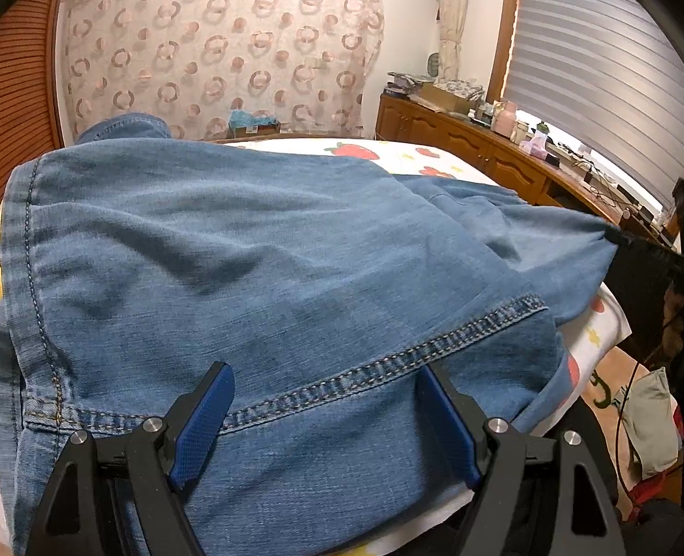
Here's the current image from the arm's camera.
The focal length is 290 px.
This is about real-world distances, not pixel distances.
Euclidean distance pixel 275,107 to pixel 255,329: 1.992 m
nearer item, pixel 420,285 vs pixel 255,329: pixel 255,329
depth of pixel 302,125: 1.814 m
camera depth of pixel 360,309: 0.126 m
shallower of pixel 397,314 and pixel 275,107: pixel 397,314
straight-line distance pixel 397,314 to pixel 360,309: 0.017 m
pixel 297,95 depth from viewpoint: 1.656 m
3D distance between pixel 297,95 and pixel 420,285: 1.999 m
